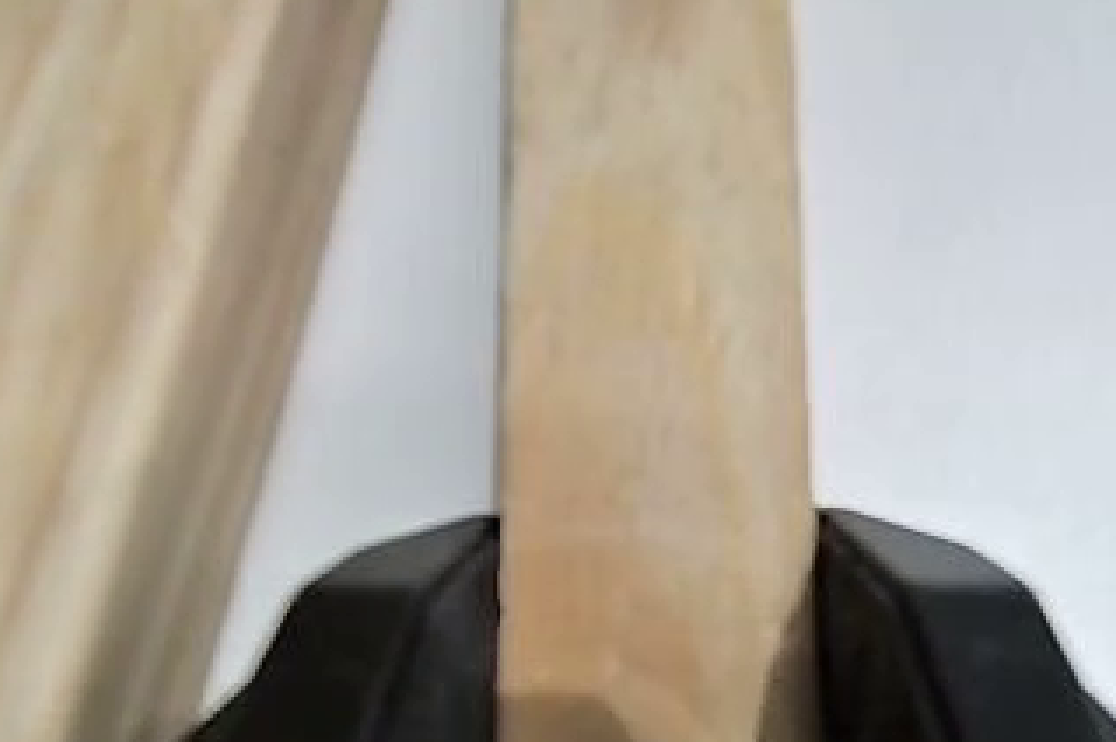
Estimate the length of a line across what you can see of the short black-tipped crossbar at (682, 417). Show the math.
True size ≈ 2.7 cm
Opposite edges: (499, 426), (807, 412)
Size in pixels = √((807 − 499)² + (426 − 412)²) = 308 px
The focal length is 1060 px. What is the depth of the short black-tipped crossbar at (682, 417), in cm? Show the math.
Distance = focal length × true size ÷ size in pixels = 1060 × 2.7 ÷ 308 = 9.3 cm
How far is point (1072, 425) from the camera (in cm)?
9.6
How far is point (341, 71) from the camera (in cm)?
10.2
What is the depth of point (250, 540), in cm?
10.0
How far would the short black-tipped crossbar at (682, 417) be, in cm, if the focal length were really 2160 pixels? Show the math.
Distance = focal length × true size ÷ size in pixels = 2160 × 2.7 ÷ 308 = 18.9 cm
